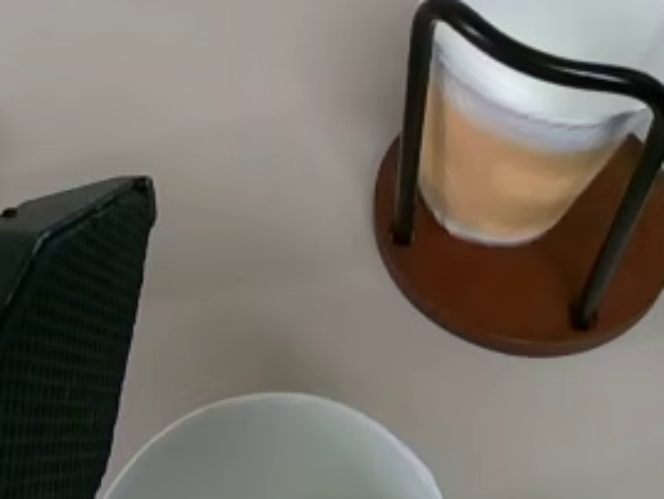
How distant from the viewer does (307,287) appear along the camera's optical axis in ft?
1.074

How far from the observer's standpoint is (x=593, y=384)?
0.309 metres

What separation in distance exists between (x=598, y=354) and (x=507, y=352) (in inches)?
1.18

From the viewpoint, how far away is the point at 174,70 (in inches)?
14.80

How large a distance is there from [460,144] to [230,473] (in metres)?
0.110

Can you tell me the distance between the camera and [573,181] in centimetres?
27.7

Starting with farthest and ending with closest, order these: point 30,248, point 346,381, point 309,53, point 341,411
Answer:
1. point 309,53
2. point 346,381
3. point 341,411
4. point 30,248

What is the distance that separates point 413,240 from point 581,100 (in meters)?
0.098

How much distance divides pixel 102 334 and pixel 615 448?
241mm

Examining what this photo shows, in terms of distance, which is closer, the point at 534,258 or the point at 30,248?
the point at 30,248

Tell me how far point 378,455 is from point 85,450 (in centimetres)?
13.2

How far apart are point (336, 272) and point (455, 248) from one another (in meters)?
0.041

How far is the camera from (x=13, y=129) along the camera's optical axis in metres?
0.362

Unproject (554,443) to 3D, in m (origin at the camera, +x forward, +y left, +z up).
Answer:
(0.301, -0.068, -0.058)

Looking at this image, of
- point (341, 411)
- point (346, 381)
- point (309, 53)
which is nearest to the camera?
point (341, 411)

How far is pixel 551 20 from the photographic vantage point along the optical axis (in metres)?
0.270

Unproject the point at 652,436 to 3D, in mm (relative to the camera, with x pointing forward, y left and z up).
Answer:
(301, -98, -57)

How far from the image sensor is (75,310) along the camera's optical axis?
0.272 ft

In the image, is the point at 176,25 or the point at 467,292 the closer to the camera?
the point at 467,292

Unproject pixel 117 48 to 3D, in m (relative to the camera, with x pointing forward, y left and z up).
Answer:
(0.382, 0.085, 0.080)

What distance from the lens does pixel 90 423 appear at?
88 millimetres

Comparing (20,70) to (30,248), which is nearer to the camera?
(30,248)

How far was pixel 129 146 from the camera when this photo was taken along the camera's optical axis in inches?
14.08
